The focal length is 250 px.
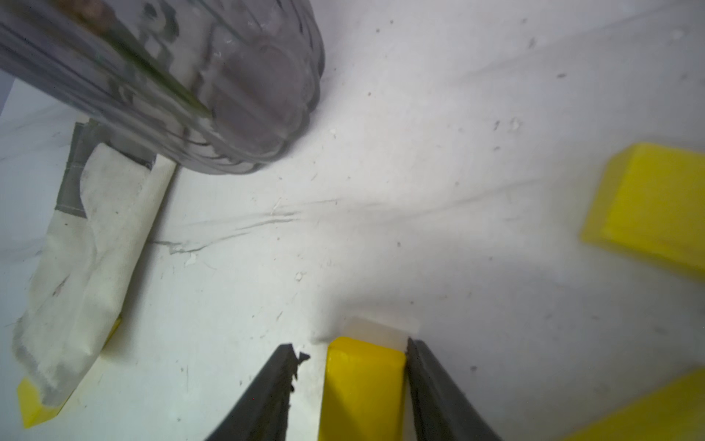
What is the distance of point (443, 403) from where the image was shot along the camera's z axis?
65mm

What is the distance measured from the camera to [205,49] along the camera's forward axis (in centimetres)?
8.3

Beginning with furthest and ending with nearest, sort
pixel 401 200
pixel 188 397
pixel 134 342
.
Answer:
pixel 134 342 > pixel 188 397 > pixel 401 200

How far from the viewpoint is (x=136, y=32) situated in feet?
0.240

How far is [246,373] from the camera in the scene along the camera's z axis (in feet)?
0.415

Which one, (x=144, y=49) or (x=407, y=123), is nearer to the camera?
(x=144, y=49)

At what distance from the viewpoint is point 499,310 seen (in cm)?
9.1

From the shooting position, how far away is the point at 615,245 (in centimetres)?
8.1

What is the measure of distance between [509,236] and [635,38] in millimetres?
79

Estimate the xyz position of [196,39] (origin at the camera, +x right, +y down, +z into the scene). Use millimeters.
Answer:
(-50, -54, 81)

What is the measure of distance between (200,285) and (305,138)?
10.1 cm

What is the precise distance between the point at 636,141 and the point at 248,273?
169 mm

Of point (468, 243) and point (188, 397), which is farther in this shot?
point (188, 397)

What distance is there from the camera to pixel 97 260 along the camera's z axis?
157mm

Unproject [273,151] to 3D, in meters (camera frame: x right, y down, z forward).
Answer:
(-0.038, -0.031, 0.126)

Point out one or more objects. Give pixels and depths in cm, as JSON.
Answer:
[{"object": "yellow block", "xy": [363, 390], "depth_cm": 8.6}]

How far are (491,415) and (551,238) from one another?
6.2cm

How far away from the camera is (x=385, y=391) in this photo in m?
0.084
